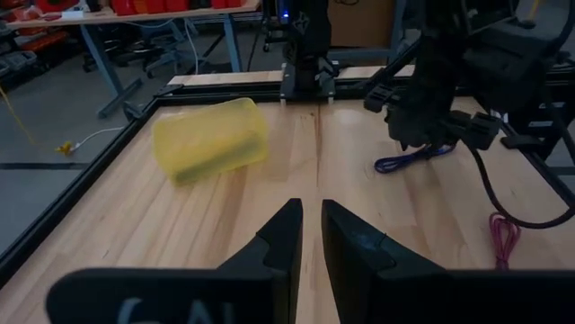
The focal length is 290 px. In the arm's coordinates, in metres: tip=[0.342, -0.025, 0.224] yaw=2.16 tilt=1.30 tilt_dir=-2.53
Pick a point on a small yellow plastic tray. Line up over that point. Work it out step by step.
Small yellow plastic tray: at (210, 139)
Going straight down, the gripper lands: below the image
Offset right in the image ~ -0.160 m
Offset up in the image ~ 0.357 m
Image right, in the arm's axes = (cos(yaw), sin(yaw)) = (cos(2.16), sin(2.16)) = (-0.556, 0.831)
Image up, in the arm's axes = (-sin(yaw), cos(yaw)) = (-0.831, -0.556)
Move = offset right * image right + offset up * image up = -0.160 * (-0.556, 0.831) + 0.357 * (-0.831, -0.556) = (-0.208, -0.331) m
New position = tip + move = (0.342, -0.025) + (-0.208, -0.331) = (0.134, -0.356) m
Distance to move = sqrt((-0.208)**2 + (-0.331)**2) = 0.391 m
Lined up before moving (within 0.02 m)? 0.391 >= 0.02, so no
